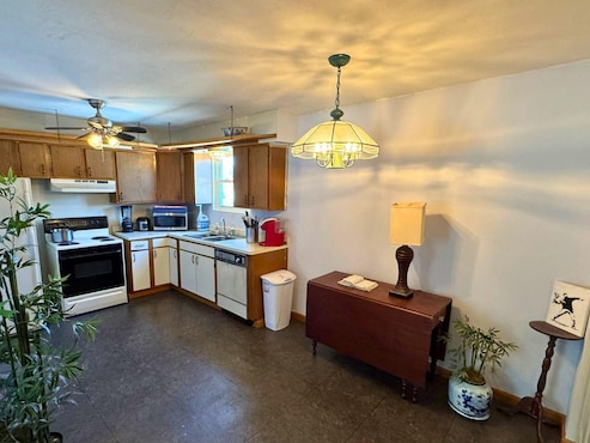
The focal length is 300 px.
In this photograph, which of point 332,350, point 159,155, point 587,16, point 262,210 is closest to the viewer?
point 587,16

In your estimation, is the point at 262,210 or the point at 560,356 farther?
the point at 262,210

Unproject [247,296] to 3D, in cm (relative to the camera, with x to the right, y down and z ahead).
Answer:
(-57, 87, 340)

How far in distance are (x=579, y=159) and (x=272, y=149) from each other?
2548 millimetres

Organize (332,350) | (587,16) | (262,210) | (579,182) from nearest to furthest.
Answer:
(587,16) → (579,182) → (332,350) → (262,210)

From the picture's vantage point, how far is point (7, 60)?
1.93 m

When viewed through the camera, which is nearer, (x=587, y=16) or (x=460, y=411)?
(x=587, y=16)

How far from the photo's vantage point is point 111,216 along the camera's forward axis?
430cm

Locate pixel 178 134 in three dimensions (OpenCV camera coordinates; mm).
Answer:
(-1901, -1383, 4835)

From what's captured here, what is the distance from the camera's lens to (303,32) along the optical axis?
1.67 m

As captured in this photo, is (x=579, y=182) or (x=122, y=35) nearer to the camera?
(x=122, y=35)

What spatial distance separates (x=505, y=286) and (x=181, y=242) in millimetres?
3708

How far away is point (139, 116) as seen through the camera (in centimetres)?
371

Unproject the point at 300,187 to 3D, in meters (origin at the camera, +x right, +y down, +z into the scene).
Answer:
(0.05, -0.38, 3.58)

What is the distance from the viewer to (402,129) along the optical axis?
9.31 feet

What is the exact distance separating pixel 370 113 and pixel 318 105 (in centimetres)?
52

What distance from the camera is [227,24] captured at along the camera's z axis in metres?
1.57

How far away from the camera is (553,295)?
215 cm

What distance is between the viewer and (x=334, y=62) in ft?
6.52

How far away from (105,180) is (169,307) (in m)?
1.91

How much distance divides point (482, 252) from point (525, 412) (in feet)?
3.84

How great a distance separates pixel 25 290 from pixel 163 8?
10.7ft

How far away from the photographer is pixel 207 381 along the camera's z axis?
2436mm
